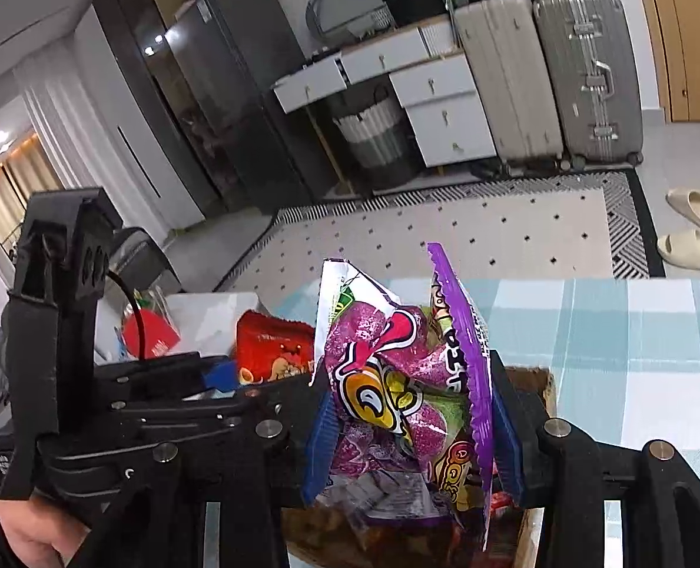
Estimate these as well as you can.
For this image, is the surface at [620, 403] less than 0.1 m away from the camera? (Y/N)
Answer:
N
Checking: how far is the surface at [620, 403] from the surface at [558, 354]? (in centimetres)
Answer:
About 8.6 cm
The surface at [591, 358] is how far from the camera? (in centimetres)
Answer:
About 28.6 cm
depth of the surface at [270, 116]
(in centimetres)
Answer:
About 193.6 cm
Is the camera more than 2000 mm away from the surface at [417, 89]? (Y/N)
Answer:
N
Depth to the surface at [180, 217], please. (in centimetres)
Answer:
About 333.7 cm
